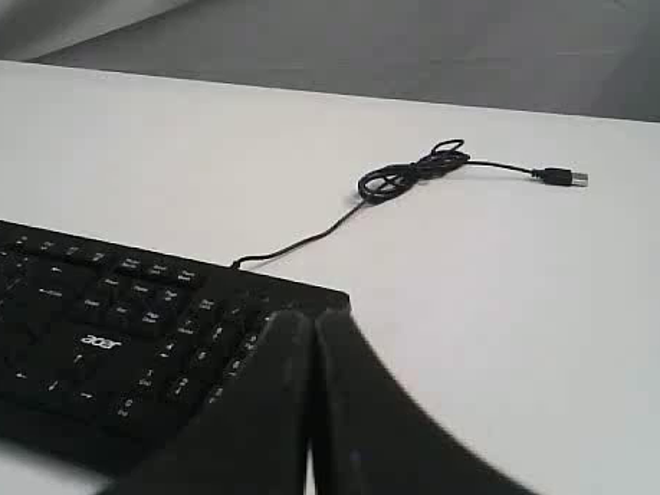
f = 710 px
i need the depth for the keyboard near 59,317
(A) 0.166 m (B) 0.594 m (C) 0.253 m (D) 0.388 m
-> D
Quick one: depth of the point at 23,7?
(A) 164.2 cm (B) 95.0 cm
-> B
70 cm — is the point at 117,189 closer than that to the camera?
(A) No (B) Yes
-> B
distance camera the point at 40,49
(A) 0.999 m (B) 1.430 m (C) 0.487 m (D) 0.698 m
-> A
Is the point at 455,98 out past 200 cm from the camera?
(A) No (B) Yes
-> A
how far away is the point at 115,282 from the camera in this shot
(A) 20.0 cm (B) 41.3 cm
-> B
